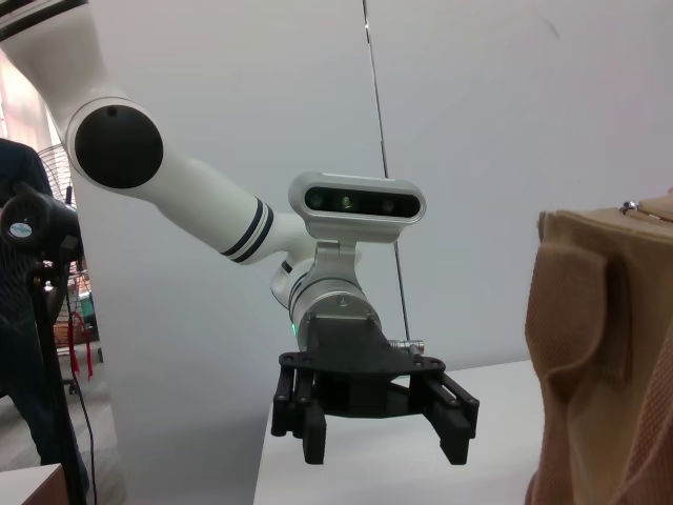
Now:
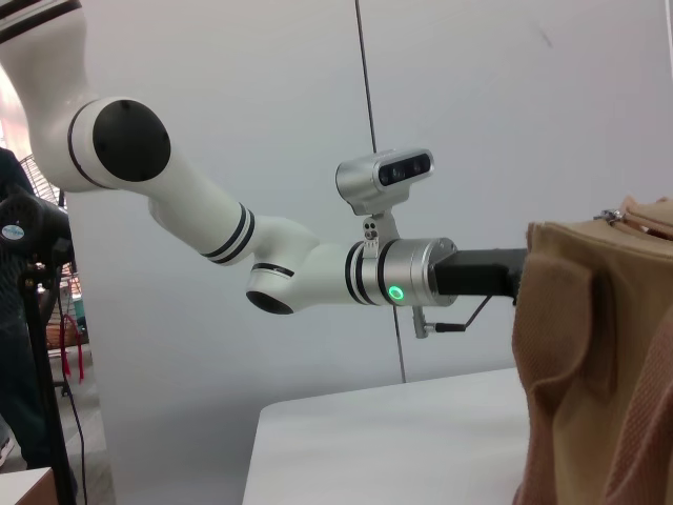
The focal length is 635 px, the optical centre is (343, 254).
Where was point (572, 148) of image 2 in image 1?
[582, 143]
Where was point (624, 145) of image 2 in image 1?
[634, 139]
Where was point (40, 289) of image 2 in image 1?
[48, 287]
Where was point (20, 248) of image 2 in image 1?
[28, 246]
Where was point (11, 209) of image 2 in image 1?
[18, 207]
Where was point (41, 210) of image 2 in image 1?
[48, 208]
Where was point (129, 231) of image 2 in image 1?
[138, 230]
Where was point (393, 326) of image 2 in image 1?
[403, 323]
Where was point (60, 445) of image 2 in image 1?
[70, 442]
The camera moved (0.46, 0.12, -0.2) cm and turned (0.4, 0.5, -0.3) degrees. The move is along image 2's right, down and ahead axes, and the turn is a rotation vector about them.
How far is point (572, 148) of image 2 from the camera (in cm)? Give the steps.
Match in image 1: (582, 143)
Lens distortion: small
Without the rotation = (582, 143) rotated by (-0.4, -0.5, 0.3) degrees = (576, 149)
Disparity in x = 576 − 572 = 4 px, too small to triangulate
Depth ≈ 84.1 cm
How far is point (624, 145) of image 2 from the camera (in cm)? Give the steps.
Match in image 1: (634, 139)
Lens distortion: small
Without the rotation = (634, 139) rotated by (-0.4, -0.5, 0.3) degrees = (628, 146)
Disparity in x = 628 − 624 = 4 px, too small to triangulate
Depth ≈ 84.4 cm
